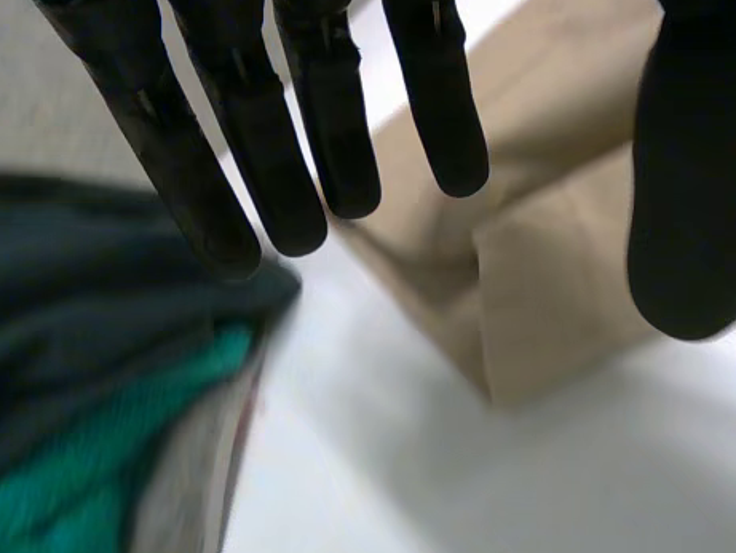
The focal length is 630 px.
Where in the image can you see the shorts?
[546, 290]

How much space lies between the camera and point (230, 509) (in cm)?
24.2

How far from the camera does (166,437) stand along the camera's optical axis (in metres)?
0.270

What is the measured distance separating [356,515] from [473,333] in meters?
0.076

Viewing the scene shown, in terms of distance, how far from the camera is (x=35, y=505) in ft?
0.717

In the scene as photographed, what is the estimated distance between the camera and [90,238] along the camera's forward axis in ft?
0.777

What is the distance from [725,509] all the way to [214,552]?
0.577 feet

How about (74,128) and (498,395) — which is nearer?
(498,395)

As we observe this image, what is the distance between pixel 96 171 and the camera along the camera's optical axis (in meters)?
0.614

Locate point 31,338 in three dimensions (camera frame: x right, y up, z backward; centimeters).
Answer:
(-11.3, -2.1, -21.9)

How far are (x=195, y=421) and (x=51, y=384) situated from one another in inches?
2.60

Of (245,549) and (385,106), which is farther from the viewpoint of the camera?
(385,106)

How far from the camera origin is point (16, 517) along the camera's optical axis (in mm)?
214

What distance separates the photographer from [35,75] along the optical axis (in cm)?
57.7

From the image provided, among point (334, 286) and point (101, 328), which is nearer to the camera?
point (101, 328)

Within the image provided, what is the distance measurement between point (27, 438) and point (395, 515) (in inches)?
4.98

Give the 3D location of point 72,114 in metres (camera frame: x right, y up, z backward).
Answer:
(-0.266, 0.146, -0.596)

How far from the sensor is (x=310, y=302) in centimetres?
31.4
